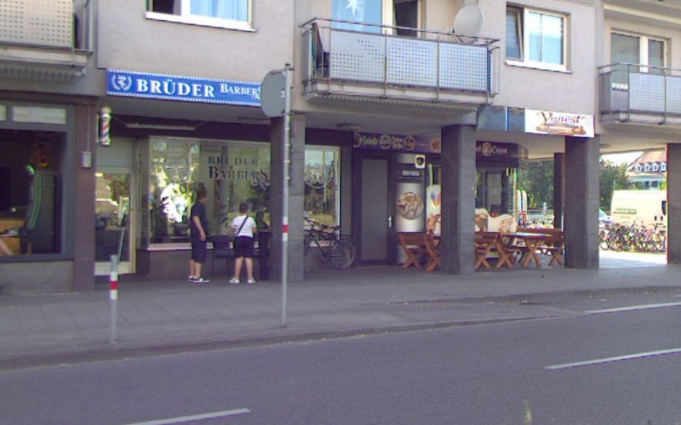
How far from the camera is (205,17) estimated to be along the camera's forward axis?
13713 millimetres

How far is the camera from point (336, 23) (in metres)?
13.9

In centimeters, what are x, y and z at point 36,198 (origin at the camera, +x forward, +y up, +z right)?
(1369, 23, -502)

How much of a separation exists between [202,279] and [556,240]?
9297 mm

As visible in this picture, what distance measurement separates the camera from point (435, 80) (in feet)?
47.4

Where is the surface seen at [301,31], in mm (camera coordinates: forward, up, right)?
(14176, 3196, -662)

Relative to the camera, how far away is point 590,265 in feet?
54.9

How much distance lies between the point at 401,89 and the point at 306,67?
1917 mm

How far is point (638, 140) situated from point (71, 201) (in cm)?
1489

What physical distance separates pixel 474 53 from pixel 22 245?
9460mm

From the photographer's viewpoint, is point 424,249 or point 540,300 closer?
point 540,300

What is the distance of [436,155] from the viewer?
54.1ft

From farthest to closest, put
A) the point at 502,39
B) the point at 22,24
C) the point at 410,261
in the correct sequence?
1. the point at 410,261
2. the point at 502,39
3. the point at 22,24

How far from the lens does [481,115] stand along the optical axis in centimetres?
1599

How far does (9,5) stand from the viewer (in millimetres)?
11564

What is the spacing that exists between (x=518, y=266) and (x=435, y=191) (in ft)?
11.8

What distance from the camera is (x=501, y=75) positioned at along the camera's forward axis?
637 inches

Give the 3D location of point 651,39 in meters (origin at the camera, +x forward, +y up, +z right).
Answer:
(19.08, 4.37, 8.18)

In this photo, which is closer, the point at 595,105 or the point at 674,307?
the point at 674,307

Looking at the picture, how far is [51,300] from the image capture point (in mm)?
11625

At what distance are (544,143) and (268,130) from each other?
10.7 metres

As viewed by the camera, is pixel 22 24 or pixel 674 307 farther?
pixel 22 24

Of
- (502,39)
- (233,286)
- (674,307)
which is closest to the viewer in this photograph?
(674,307)
